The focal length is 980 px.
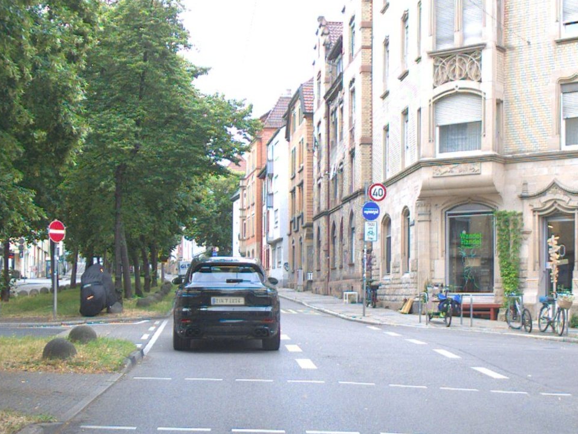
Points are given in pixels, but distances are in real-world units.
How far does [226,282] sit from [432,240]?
1749 centimetres

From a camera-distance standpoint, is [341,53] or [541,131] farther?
[341,53]

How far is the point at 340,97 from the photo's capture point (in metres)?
53.1

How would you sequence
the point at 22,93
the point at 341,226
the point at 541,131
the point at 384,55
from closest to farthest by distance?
the point at 22,93, the point at 541,131, the point at 384,55, the point at 341,226

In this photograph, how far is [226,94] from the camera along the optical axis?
31.0m

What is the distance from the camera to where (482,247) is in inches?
1368

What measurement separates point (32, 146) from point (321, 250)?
46.2 m

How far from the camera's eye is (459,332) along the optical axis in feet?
84.9

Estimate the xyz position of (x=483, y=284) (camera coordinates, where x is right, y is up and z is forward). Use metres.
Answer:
(6.66, -2.19, 33.55)

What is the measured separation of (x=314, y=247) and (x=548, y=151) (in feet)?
115

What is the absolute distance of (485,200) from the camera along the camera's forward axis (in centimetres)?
3239

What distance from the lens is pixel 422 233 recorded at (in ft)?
110

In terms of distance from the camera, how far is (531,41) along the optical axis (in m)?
31.8

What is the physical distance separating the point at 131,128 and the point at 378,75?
15747 millimetres

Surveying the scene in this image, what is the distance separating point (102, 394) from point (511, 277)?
22.4 meters

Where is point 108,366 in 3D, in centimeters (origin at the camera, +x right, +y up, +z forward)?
(-254, -201, 1364)

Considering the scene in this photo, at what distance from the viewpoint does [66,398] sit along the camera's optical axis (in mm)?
10701

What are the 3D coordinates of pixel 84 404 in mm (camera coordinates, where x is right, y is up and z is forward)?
(-2156, -1891, 10211)

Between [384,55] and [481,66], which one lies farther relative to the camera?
[384,55]

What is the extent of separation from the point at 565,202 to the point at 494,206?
93.5 inches

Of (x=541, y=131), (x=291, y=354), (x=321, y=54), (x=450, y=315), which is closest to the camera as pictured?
(x=291, y=354)

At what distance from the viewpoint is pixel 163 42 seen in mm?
27990

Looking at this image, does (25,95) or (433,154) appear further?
(433,154)
